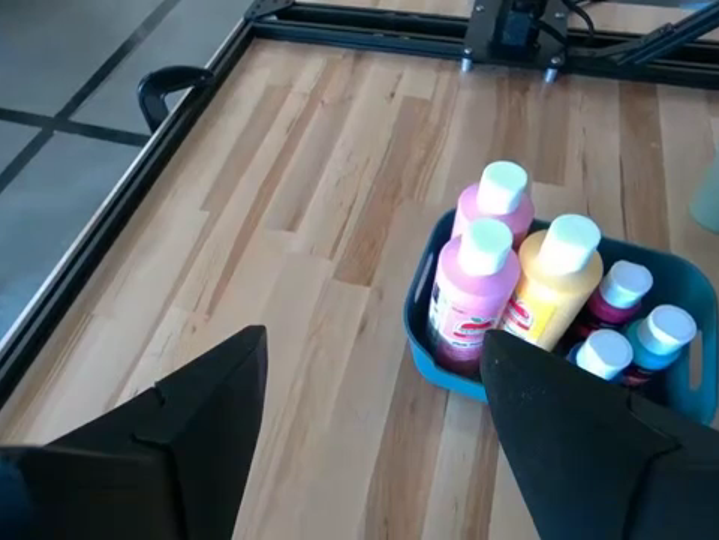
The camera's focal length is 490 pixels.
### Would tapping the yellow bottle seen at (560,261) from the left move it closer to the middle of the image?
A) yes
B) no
B

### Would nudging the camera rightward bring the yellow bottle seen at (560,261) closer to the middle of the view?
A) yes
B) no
A

